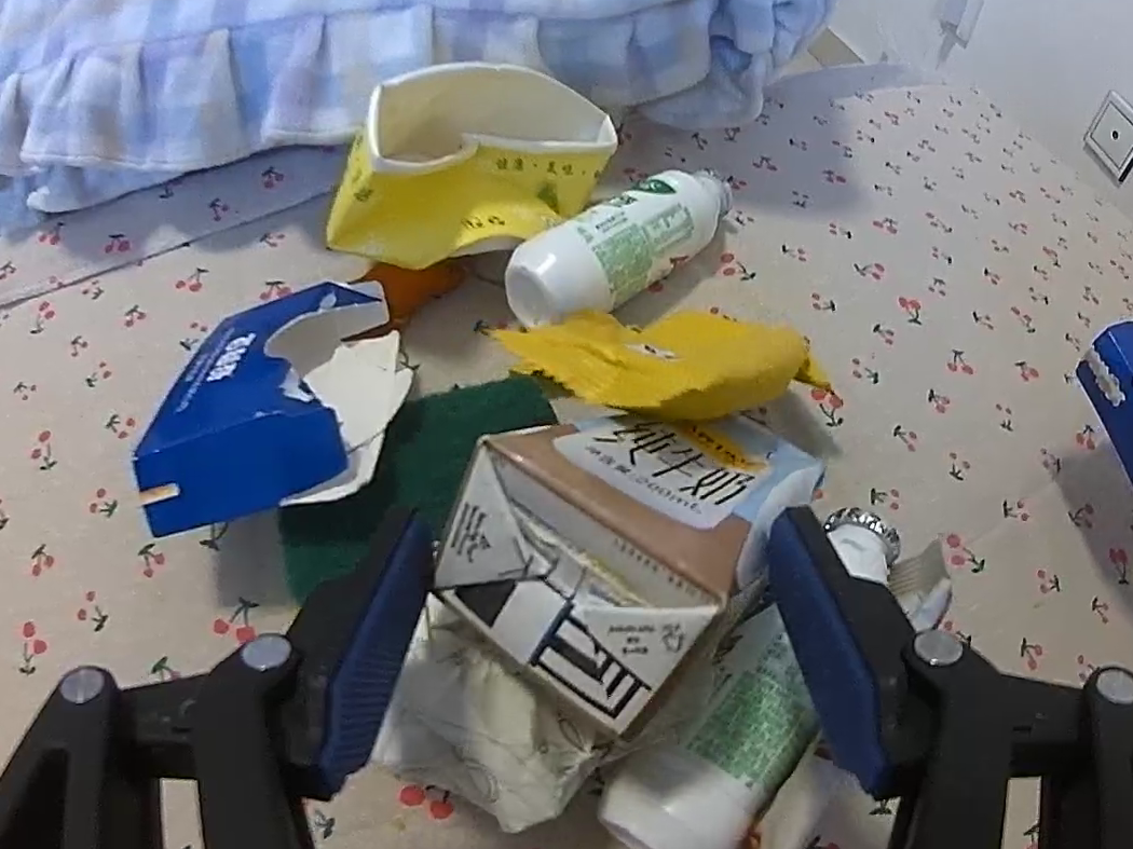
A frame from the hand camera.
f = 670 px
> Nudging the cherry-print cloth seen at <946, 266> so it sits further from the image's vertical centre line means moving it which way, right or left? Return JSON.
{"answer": "right"}
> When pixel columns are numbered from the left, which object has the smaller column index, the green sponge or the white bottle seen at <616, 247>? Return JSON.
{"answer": "the green sponge"}
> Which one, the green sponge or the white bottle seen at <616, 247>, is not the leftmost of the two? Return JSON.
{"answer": "the white bottle"}
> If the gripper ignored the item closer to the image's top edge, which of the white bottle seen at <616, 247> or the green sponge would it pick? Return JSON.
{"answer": "the green sponge"}
